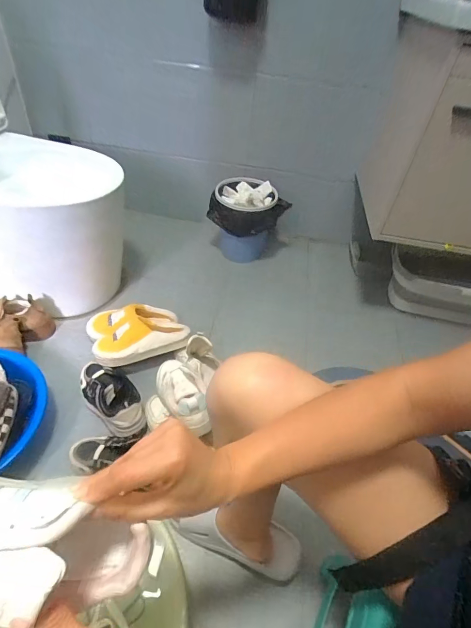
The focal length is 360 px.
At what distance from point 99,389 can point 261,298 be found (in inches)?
27.10

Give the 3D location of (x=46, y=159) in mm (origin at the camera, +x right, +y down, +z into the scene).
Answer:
(-529, -432, 1004)

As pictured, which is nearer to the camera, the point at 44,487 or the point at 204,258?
the point at 44,487

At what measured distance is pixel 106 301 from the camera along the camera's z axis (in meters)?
1.159

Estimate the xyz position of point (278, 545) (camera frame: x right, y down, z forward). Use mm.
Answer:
(79, 427, 661)

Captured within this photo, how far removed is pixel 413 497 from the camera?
0.395m

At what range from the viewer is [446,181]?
32.40 inches

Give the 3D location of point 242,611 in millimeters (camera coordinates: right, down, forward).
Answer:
(12, 531, 641)

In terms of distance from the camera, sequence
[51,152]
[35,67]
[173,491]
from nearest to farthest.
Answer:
[173,491], [51,152], [35,67]

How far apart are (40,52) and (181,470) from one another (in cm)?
142.6

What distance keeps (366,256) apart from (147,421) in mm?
879

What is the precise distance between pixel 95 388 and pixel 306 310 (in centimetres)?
75.5

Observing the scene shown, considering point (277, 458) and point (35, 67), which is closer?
point (277, 458)

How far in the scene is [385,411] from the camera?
1.108 ft

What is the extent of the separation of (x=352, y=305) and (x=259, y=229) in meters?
0.422

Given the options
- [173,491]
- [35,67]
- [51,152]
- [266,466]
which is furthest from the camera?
[35,67]

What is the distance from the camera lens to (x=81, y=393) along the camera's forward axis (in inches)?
34.82

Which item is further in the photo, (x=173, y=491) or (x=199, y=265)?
(x=199, y=265)

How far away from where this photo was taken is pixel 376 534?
39.8 cm

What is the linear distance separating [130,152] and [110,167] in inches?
15.12

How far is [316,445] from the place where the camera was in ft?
1.117

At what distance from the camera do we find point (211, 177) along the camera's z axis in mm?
1383

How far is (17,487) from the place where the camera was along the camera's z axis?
28.5 cm
